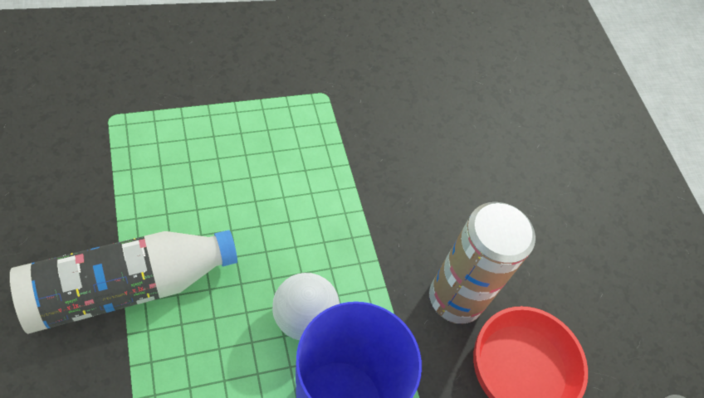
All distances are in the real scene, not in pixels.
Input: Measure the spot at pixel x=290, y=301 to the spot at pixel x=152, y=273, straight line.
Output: 114mm.
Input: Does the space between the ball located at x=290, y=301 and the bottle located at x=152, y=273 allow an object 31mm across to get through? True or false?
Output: True.
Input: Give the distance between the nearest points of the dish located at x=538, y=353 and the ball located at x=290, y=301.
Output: 121mm.
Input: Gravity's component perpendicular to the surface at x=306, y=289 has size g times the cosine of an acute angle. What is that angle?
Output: 8°.
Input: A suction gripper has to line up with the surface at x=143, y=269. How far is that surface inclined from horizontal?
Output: 28°.
